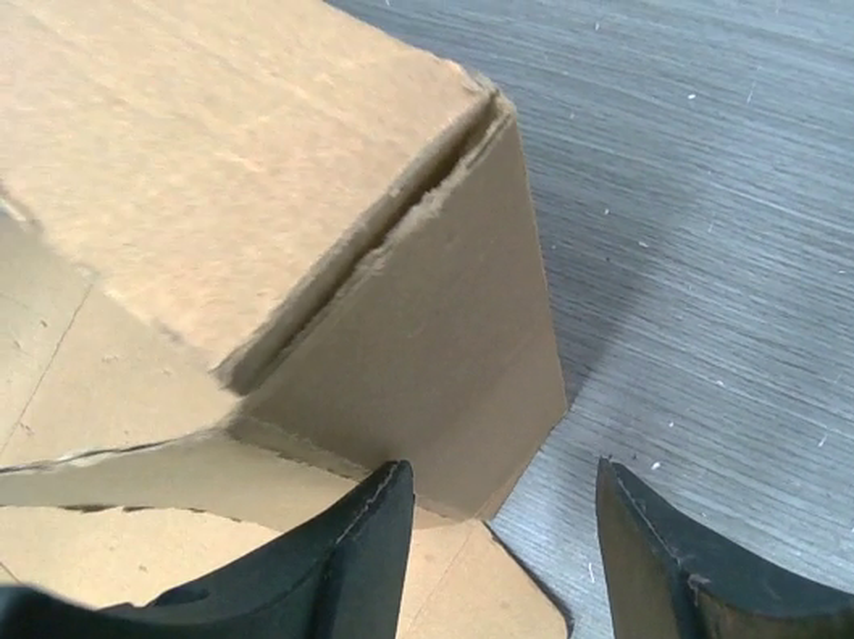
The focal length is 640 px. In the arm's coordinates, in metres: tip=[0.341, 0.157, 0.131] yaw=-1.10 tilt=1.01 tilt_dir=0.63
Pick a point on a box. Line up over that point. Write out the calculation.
Box: at (275, 291)
Where the gripper would land: (574, 470)
Offset right in the picture ≈ -0.013 m
Offset up in the picture ≈ 0.025 m
Picture right, in the arm's axes = (cos(yaw), sin(yaw)) = (cos(-1.10), sin(-1.10)) = (0.454, -0.891)
Picture up, in the arm's axes = (-sin(yaw), cos(yaw)) = (0.891, 0.454)
Move = offset right × picture right + offset up × picture up = -0.013 × (0.454, -0.891) + 0.025 × (0.891, 0.454) = (0.016, 0.023) m
Goal = tip + move = (0.341, 0.157) + (0.016, 0.023) = (0.357, 0.180) m
Distance to move = √(0.016² + 0.023²) = 0.028 m
Lined up before the move (within 0.02 m)? 0.028 ≥ 0.02, so no
